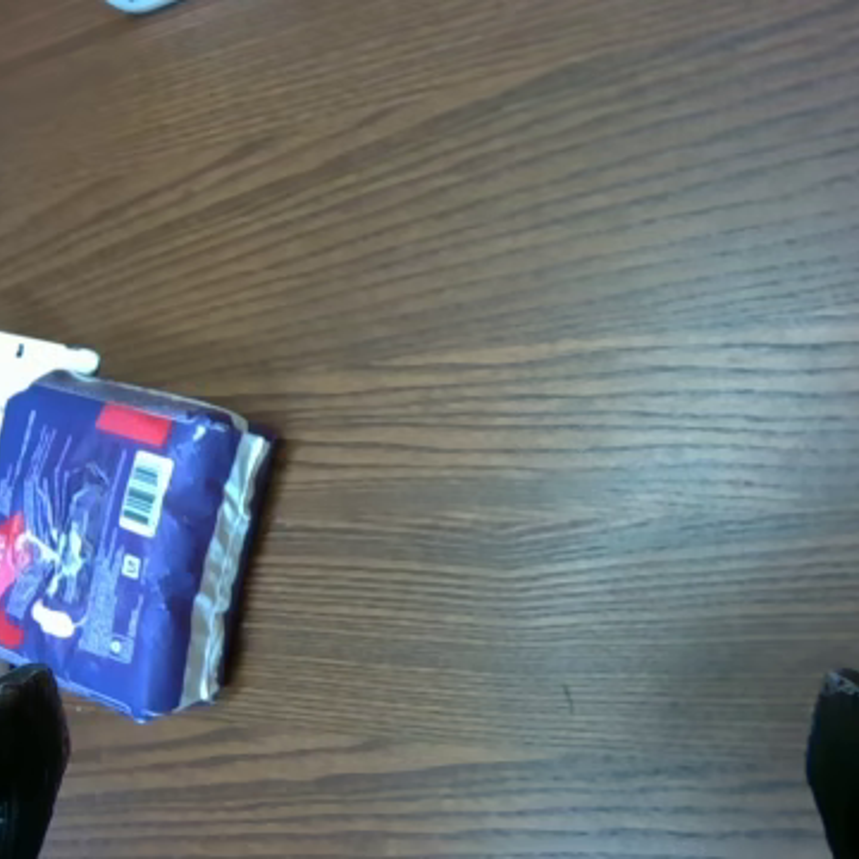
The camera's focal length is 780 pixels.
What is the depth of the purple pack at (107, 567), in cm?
32.9
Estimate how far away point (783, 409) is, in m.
0.285
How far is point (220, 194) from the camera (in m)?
0.392
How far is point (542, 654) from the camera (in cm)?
30.8
